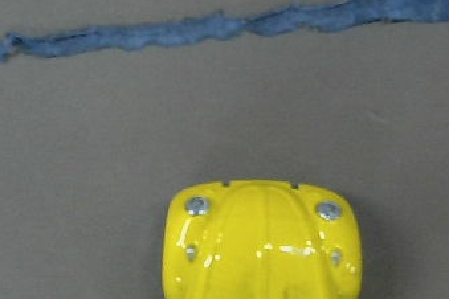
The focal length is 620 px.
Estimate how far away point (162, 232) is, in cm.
17.1
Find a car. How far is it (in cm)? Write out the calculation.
Location: (262, 253)
Endpoints: (163, 287), (359, 287)
Span in pixels = 359 - 163 = 196 px
Actual span ≈ 4.5 cm
Depth = focal length · actual span / span in pixels = 620 · 4.5 / 196 = 14.2 cm
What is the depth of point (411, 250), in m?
0.168
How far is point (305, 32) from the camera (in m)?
0.168
